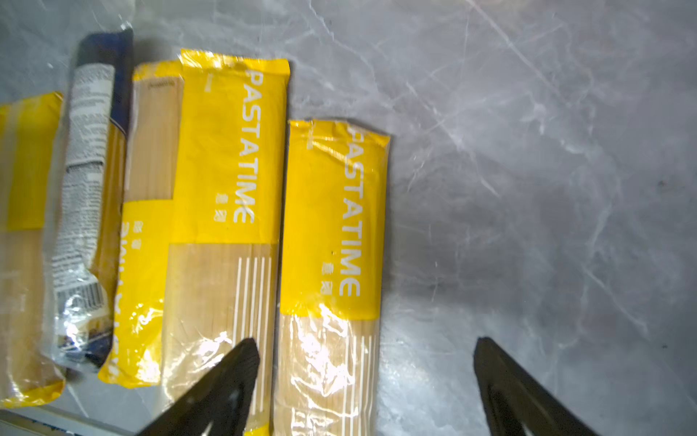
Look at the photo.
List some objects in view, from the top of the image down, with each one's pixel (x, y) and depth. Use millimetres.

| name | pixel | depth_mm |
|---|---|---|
| yellow spaghetti pasta package | [333, 241] | 187 |
| dark blue pasta package | [81, 241] | 188 |
| yellow spaghetti pasta package | [222, 271] | 188 |
| yellow spaghetti pasta package | [134, 360] | 187 |

